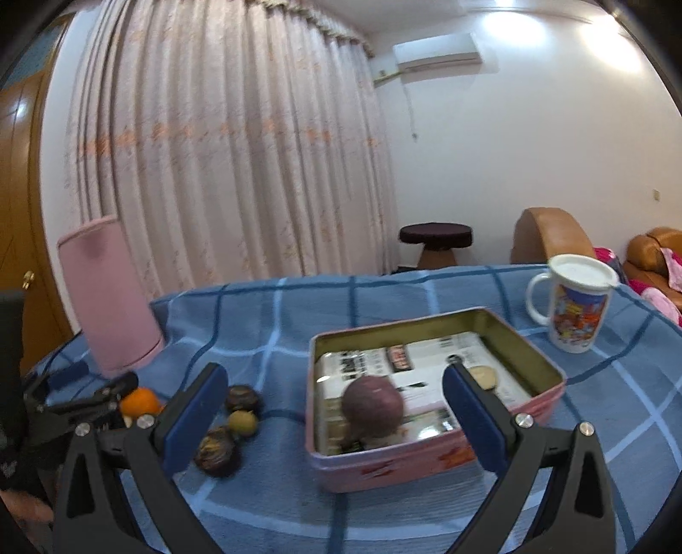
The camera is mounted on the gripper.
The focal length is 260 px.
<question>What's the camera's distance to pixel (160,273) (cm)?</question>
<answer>93.8</answer>
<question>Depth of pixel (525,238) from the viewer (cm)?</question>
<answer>121.1</answer>
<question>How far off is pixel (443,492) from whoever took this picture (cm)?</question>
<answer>12.5</answer>
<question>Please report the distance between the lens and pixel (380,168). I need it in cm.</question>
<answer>219.6</answer>
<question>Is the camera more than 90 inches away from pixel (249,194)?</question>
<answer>No</answer>
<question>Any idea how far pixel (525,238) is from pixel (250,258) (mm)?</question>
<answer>1584</answer>
